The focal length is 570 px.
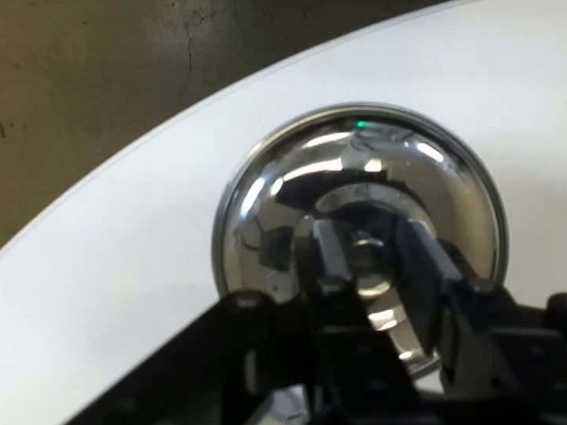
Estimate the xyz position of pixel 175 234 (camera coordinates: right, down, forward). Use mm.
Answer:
(-48, 10, 251)

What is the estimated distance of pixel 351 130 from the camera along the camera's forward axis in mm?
189

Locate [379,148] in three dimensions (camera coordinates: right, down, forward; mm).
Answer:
(31, -21, 189)

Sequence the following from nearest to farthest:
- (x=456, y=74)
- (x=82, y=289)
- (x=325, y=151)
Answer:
1. (x=325, y=151)
2. (x=456, y=74)
3. (x=82, y=289)

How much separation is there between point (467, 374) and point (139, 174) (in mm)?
170

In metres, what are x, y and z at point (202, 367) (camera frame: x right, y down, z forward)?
(-0.014, 0.027, 0.100)

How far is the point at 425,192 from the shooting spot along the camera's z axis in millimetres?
190

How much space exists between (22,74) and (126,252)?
2.774 ft

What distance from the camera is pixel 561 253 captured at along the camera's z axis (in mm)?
248

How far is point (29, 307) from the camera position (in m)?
0.26

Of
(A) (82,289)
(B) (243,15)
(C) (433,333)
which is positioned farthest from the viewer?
(B) (243,15)

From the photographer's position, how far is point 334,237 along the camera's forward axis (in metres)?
0.16

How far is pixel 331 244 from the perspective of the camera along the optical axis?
0.515 ft

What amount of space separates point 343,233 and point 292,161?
0.04 metres

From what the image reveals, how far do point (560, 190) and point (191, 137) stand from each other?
0.16 meters

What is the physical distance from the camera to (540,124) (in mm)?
235

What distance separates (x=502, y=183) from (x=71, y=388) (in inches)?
8.55

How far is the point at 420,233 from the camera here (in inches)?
6.30

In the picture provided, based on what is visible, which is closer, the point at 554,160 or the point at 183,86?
the point at 554,160

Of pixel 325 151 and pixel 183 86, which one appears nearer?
pixel 325 151

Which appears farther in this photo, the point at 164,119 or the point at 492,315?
the point at 164,119

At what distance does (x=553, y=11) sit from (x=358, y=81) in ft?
0.26

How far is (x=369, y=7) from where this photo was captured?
94.4 cm
